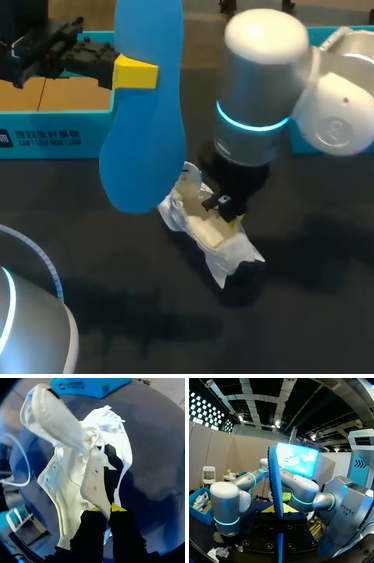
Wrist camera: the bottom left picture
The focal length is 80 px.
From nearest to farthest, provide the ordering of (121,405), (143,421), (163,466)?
(163,466) → (143,421) → (121,405)

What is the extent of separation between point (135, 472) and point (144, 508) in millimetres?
119

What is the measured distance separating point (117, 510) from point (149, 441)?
0.228 meters

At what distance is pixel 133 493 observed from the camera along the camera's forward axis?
0.202 metres

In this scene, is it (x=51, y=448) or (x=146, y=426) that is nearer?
(x=146, y=426)

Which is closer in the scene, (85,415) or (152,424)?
(152,424)

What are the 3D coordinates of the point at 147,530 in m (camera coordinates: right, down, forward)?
(0.181, 0.213, 0.176)

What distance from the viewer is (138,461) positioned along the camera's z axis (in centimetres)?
20.2

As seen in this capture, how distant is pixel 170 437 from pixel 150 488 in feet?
0.683

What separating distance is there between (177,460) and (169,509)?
18.1 cm

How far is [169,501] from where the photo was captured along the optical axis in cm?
16.3

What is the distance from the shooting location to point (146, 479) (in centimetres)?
19.3

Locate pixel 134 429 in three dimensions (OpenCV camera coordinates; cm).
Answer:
(12.7, -13.2, 20.8)

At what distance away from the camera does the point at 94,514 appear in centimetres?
8.0

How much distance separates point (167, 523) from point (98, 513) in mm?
316

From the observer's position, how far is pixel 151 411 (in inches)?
7.48

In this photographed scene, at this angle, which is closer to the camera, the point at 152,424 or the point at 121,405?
the point at 152,424

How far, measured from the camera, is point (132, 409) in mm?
211

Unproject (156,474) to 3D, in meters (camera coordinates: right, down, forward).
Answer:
(0.189, 0.012, 0.184)

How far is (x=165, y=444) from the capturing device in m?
0.177

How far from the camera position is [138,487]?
199 millimetres

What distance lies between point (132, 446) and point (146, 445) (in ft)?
0.155

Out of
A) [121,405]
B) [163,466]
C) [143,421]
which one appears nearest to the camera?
[163,466]
